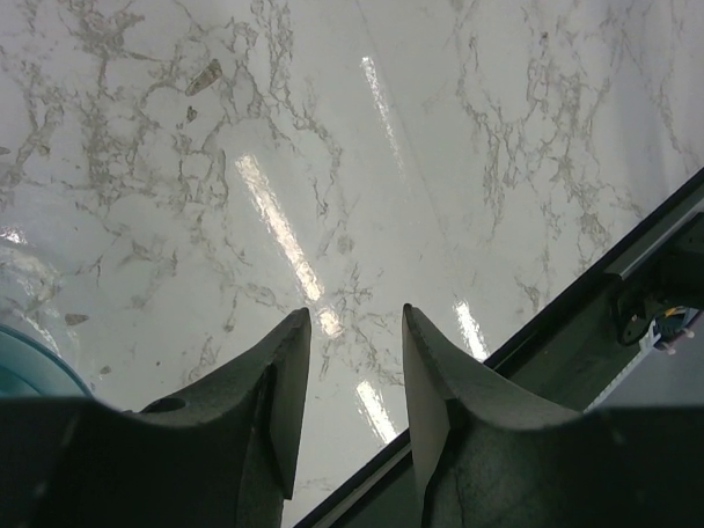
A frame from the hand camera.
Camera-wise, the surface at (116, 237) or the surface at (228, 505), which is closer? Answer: surface at (228, 505)
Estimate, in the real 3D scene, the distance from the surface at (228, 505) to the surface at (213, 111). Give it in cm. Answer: 23.6
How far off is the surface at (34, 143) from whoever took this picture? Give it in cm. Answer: 22.1
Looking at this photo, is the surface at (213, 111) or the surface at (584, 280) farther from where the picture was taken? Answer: surface at (584, 280)
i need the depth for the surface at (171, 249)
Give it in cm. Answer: 26.1
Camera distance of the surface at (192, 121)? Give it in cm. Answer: 25.4
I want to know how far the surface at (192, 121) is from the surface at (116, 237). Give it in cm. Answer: 7.7
